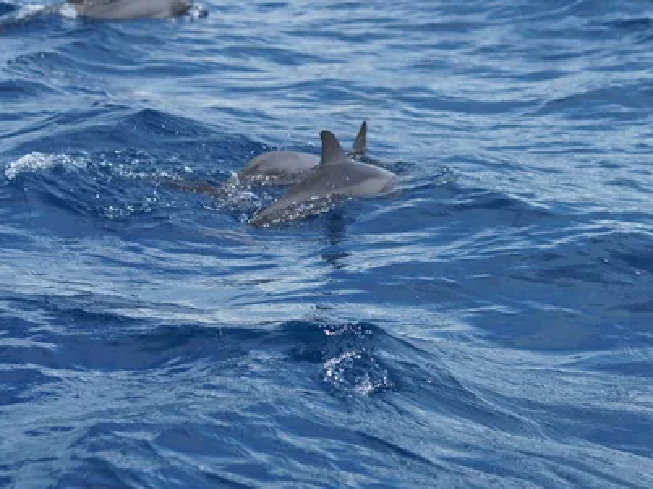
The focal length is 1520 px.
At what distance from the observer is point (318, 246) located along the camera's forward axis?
14101 millimetres

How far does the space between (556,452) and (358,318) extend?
2.58 meters

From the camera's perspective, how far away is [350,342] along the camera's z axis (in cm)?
1086

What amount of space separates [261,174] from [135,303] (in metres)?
4.38

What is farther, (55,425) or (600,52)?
(600,52)

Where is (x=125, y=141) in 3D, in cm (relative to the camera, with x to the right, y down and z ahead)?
(-229, -117, 1738)

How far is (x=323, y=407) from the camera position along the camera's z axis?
386 inches

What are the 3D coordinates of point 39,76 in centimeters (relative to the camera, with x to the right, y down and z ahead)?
(-393, -230, 2092)

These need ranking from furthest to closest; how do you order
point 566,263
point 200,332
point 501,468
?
1. point 566,263
2. point 200,332
3. point 501,468

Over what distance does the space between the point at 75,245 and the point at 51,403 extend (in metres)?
4.16

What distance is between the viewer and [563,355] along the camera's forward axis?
1162cm

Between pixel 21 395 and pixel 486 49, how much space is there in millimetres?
14521

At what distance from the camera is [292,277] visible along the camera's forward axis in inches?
514

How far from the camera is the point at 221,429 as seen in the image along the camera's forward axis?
936 centimetres

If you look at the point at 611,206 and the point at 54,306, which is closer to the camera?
the point at 54,306

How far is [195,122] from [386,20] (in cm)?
780

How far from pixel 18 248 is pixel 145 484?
5674 mm

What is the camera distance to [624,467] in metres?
9.63

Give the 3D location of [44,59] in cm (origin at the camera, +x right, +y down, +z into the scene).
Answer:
(-406, -268, 2198)

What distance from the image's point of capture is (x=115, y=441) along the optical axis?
9.05 m

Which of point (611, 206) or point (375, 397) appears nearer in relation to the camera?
point (375, 397)

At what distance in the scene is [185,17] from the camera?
84.1 feet

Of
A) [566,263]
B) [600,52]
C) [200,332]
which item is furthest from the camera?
[600,52]
